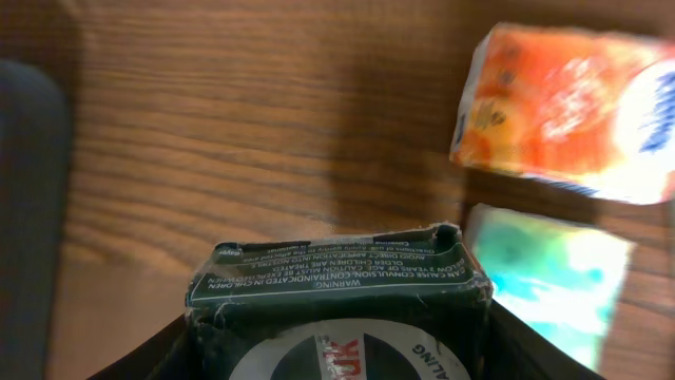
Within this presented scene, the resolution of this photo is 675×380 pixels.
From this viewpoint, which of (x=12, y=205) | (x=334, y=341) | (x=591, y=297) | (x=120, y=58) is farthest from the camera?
(x=120, y=58)

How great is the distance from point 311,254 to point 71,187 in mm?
193

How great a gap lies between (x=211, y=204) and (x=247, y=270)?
0.389 feet

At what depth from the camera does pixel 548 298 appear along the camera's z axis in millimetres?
126

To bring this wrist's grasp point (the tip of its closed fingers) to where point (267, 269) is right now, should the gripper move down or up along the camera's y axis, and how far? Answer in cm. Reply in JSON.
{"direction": "up", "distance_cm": 1.7}

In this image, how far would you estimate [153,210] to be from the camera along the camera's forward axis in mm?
188

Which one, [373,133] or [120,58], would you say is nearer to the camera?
[373,133]

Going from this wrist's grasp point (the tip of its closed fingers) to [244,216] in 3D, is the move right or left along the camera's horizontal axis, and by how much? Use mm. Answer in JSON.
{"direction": "left", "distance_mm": 49}

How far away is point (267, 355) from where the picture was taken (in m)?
0.069

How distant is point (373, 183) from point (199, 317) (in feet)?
0.365

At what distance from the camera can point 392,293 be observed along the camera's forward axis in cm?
6.5

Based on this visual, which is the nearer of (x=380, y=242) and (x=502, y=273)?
(x=380, y=242)

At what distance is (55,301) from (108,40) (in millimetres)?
156

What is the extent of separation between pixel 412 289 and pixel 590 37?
0.121 m

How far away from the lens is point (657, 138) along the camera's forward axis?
0.119 m

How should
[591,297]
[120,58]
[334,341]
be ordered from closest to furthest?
[334,341]
[591,297]
[120,58]

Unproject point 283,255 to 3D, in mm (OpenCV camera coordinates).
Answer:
(-13, 15, 78)

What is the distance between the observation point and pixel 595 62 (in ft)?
0.394

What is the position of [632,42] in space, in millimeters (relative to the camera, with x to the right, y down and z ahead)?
(103, -52, 120)

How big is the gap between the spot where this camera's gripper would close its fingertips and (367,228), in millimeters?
75

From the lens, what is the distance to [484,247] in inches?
5.08

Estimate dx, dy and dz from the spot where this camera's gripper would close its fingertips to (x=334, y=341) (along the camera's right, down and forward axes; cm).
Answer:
(0.0, -0.4, -2.8)

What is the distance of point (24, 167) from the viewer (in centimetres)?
16.7

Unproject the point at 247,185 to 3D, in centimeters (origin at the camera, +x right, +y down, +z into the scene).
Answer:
(-4.8, -0.3, 17.7)

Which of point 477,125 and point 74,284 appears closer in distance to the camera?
point 477,125

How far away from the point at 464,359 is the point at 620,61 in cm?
11.9

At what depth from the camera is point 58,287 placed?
0.201 m
